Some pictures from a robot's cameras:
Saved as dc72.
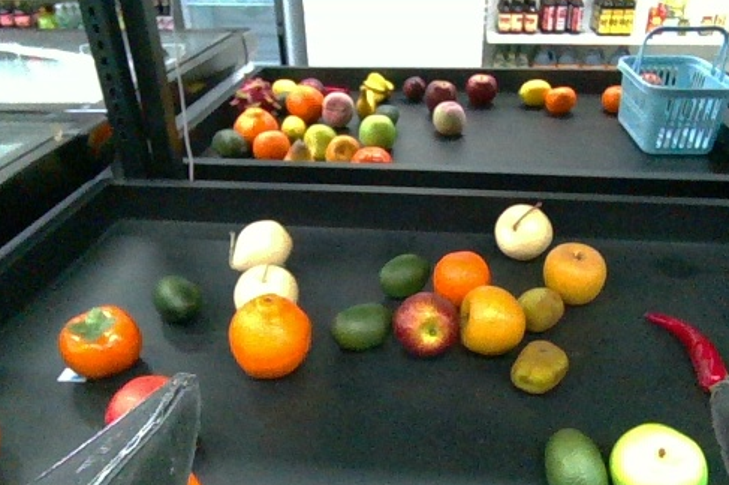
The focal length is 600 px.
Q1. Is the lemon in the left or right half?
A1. Right.

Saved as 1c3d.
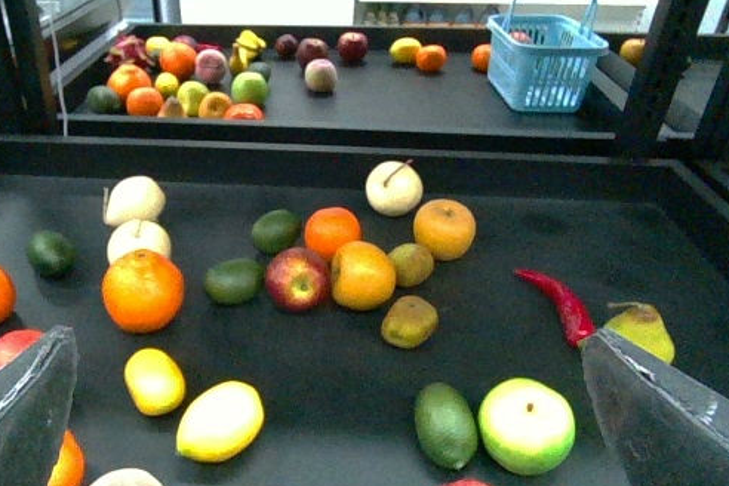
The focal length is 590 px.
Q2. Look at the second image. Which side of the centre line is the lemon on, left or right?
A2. Left.

